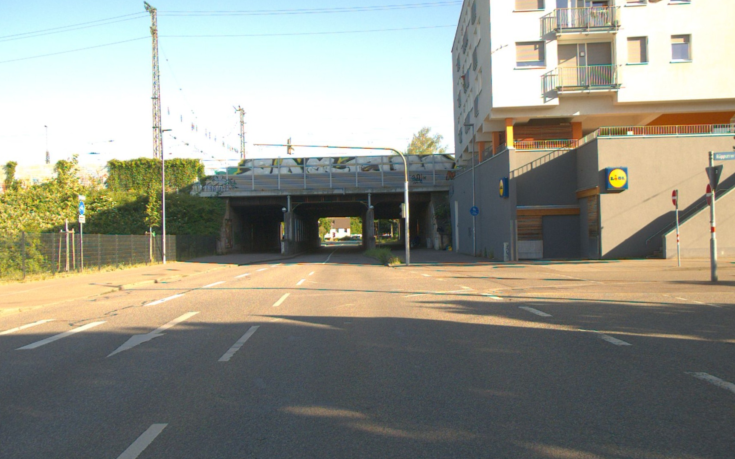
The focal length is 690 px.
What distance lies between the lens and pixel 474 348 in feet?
30.2

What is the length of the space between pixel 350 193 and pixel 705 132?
114ft

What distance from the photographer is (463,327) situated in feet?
36.7

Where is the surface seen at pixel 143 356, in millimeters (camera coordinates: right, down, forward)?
(-2950, 1603, 9056)

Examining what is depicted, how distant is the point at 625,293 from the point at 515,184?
19.5 m

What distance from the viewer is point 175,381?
7.41 meters

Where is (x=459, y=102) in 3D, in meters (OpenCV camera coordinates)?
(7.54, -9.89, 56.35)

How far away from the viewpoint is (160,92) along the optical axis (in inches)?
2705

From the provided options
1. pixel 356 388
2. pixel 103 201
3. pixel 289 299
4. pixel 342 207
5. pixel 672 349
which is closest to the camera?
pixel 356 388

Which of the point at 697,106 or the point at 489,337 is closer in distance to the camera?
the point at 489,337

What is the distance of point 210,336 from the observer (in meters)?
10.6

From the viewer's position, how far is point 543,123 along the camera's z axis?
1542 inches

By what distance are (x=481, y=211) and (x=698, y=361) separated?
1403 inches

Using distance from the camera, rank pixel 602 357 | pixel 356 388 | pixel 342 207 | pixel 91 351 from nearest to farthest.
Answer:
pixel 356 388
pixel 602 357
pixel 91 351
pixel 342 207

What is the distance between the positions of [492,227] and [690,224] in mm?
12062

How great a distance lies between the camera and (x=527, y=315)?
12.6 metres

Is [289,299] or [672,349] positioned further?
[289,299]

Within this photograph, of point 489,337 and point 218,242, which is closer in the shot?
point 489,337

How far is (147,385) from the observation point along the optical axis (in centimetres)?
727

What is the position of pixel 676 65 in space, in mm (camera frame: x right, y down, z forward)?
(15537, -7857, 34683)

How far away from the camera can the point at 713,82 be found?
34.6 meters

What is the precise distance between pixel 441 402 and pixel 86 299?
16290mm

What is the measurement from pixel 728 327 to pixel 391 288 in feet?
31.6
